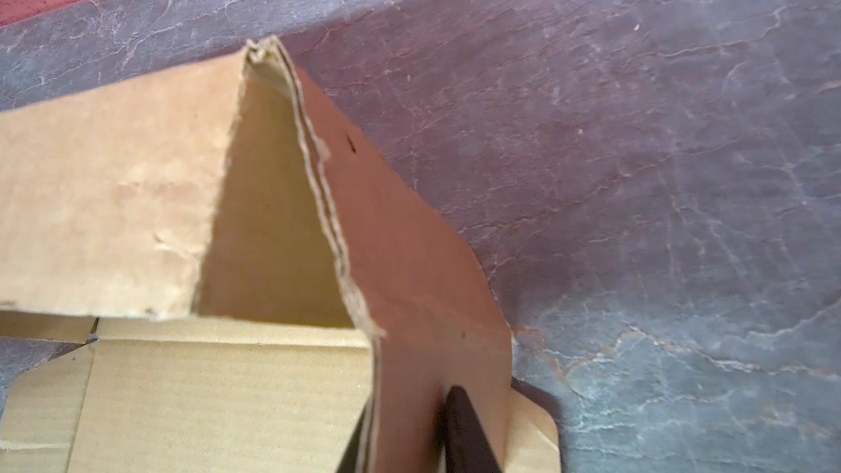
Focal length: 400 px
(1) Sighting down the gripper, is the paper box near (183, 198) within 4 centimeters of that line?
Solution: No.
